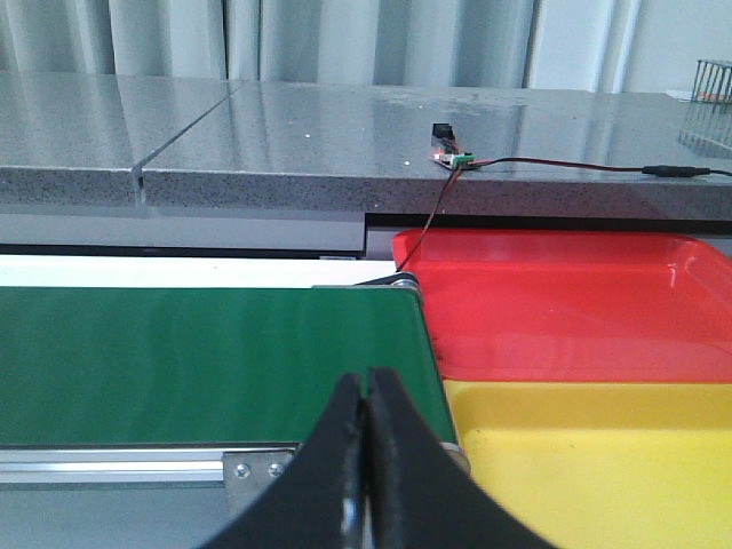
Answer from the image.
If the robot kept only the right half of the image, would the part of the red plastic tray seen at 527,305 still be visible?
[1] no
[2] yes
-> 2
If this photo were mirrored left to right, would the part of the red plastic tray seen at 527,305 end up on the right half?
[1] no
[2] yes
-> 1
